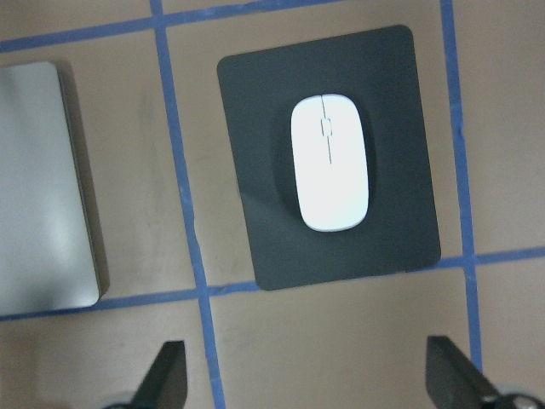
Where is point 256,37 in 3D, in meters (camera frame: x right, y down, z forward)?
(-0.019, -0.146, 0.349)

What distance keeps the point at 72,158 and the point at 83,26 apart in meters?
0.118

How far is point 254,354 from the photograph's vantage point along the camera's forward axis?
38.9cm

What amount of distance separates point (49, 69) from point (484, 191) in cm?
40.8

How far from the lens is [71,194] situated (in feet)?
1.193

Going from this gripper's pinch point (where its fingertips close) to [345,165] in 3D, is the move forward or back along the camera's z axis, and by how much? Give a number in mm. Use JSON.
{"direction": "forward", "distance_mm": 184}

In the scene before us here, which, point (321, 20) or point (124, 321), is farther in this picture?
point (124, 321)

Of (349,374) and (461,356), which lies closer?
(461,356)

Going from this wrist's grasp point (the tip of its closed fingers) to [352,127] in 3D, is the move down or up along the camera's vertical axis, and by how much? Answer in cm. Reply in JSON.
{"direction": "up", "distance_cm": 12.3}

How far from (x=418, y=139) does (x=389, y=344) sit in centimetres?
19.9

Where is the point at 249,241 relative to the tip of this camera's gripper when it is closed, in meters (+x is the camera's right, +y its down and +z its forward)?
(-0.037, -0.022, 0.213)

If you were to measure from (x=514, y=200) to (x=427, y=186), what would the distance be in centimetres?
8.3

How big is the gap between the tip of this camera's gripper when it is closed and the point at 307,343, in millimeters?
241

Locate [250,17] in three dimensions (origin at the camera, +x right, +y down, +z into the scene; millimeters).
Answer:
(-24, -162, 347)

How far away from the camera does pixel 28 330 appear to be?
1.276ft

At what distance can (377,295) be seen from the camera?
0.378m

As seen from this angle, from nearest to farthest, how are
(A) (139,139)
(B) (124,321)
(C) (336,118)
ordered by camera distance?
(C) (336,118), (A) (139,139), (B) (124,321)

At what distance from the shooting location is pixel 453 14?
1.124 ft

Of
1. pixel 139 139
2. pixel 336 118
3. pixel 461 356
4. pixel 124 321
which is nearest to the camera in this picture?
pixel 461 356

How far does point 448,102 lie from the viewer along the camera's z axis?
353mm

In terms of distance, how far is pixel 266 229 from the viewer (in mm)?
371

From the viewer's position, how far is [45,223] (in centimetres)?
36.8

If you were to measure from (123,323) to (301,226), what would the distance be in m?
0.200

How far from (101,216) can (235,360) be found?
19.0cm

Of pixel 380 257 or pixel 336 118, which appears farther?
pixel 380 257

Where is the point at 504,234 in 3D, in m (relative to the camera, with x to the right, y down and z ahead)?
(0.213, 0.031, 0.368)

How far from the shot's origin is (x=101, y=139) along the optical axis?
14.25 inches
